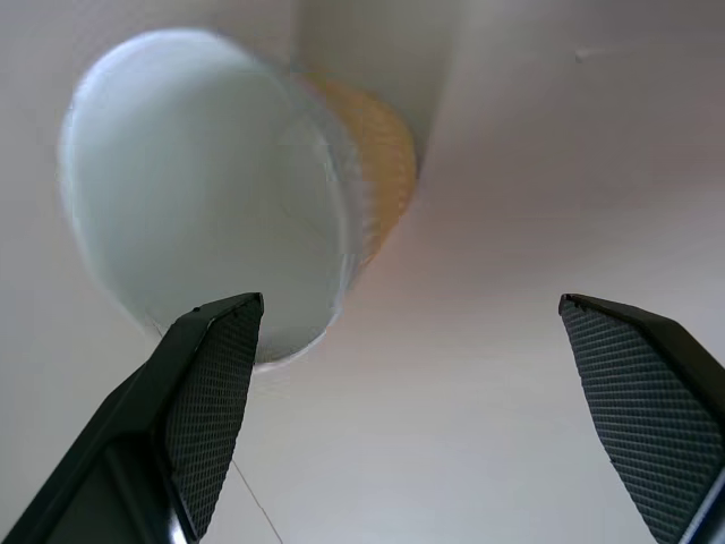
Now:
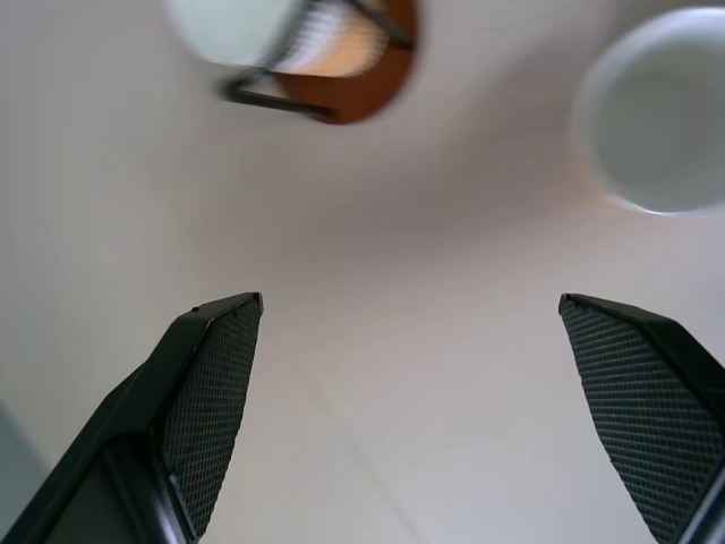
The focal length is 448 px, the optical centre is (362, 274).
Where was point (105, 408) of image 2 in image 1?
on the gripper
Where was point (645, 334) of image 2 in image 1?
on the gripper
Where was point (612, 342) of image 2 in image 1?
on the gripper
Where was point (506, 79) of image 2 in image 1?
out of view
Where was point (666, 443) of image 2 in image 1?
on the gripper
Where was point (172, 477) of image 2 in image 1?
on the gripper
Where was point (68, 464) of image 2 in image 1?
on the gripper
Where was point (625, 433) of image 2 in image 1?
on the gripper
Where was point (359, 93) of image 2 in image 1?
out of view
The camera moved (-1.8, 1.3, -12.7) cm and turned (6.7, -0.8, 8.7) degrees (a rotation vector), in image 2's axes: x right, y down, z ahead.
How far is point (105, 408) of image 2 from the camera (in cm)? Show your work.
Match in image 1: it moves with the camera, so can't triangulate
Depth ≈ 6.1 cm
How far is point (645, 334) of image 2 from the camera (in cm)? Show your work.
Match in image 1: it moves with the camera, so can't triangulate
Depth ≈ 7.5 cm
